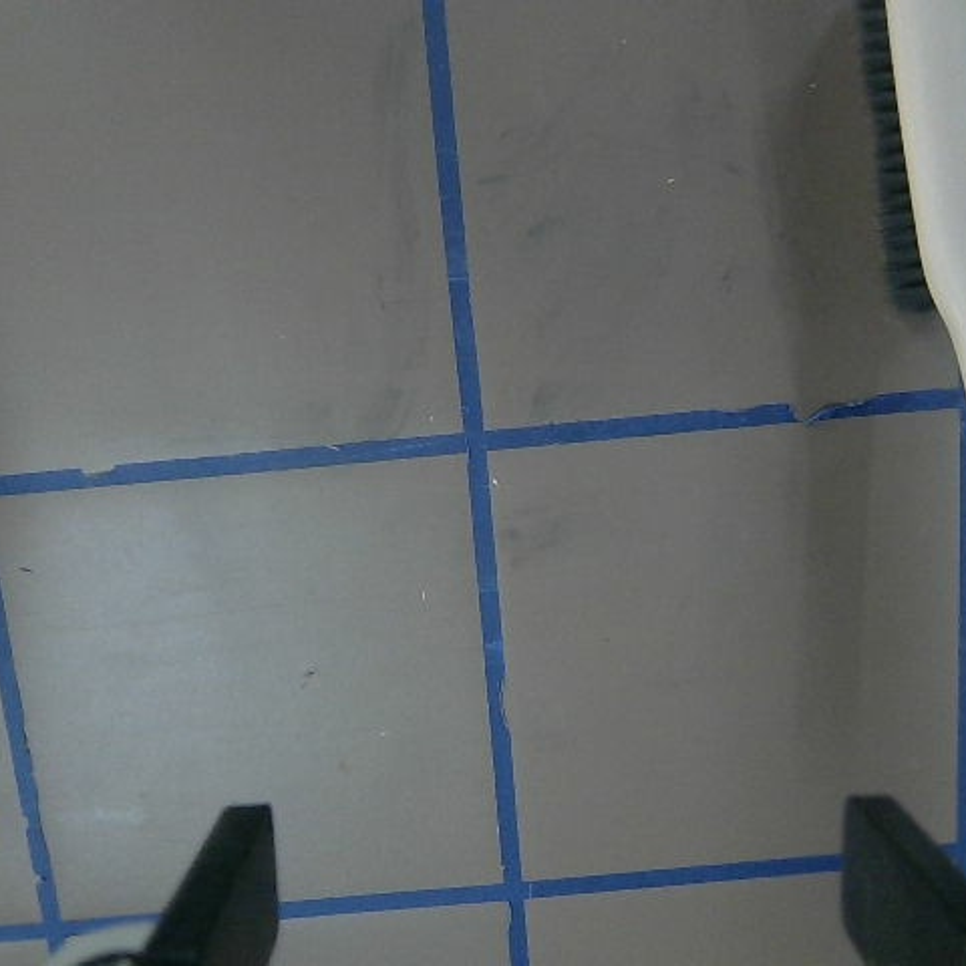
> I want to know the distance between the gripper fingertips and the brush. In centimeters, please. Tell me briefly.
The straight-line distance between the gripper tips and the brush is 35.3 cm.
